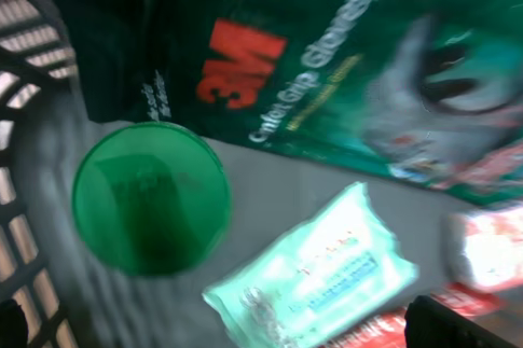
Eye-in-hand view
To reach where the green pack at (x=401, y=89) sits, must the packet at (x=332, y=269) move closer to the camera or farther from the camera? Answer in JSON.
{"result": "closer"}
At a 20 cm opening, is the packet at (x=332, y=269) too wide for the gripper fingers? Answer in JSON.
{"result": false}
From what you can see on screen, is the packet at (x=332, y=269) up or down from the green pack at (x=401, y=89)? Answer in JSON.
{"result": "down"}
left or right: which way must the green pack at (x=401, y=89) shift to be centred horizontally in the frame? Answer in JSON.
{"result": "left"}
